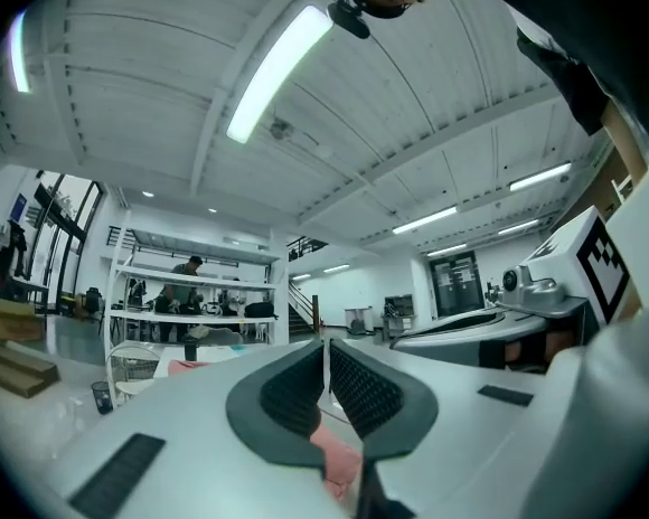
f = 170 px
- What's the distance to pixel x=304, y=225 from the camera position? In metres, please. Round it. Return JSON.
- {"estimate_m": 3.5}
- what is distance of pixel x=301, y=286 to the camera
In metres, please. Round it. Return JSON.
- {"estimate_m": 6.9}
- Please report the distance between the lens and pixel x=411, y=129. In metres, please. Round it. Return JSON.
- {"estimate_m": 1.5}
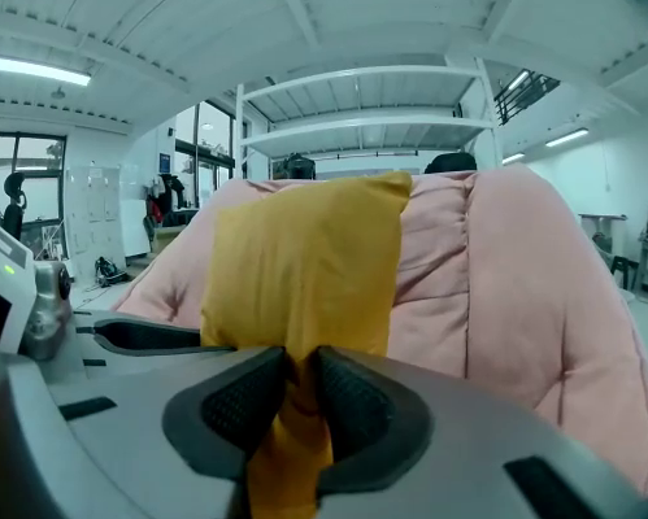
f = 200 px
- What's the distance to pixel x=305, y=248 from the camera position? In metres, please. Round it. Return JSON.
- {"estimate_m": 0.1}
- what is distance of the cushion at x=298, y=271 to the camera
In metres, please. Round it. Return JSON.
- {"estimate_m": 0.1}
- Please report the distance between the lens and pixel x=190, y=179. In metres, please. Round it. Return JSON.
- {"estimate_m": 4.3}
